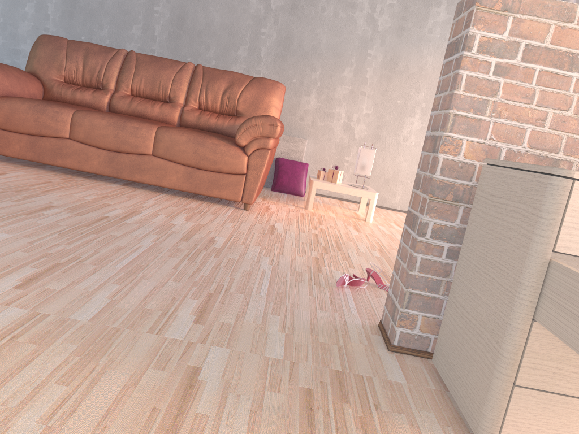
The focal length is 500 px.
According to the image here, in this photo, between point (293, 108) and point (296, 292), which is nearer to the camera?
point (296, 292)

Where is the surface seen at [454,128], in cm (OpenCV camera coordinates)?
(46, -25, 139)

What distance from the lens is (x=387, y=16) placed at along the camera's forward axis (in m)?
4.81

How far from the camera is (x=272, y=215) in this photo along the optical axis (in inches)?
134

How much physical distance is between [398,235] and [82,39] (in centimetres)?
360

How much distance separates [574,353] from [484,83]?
0.74m

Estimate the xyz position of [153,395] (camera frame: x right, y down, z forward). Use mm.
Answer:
(-279, 367, 1029)

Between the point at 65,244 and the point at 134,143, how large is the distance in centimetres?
153

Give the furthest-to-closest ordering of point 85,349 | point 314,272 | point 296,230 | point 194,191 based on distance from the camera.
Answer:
1. point 194,191
2. point 296,230
3. point 314,272
4. point 85,349

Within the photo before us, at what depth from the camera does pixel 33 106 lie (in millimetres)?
3290

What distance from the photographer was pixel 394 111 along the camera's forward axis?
16.2 feet

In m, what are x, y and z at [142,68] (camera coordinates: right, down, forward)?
(-1.16, -1.17, 3.95)

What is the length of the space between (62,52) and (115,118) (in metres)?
1.09

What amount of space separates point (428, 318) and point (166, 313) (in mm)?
769

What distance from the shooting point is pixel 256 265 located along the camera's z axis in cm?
213

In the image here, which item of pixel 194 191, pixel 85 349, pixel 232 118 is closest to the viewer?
pixel 85 349

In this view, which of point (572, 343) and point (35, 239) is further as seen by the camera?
point (35, 239)

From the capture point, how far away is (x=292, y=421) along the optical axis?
1.03 metres

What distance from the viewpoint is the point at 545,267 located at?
0.99m

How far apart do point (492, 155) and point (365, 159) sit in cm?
270

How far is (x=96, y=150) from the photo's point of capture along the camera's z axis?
334 centimetres

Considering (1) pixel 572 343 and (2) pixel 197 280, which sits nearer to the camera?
(1) pixel 572 343

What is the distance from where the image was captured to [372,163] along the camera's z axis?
4.09 metres
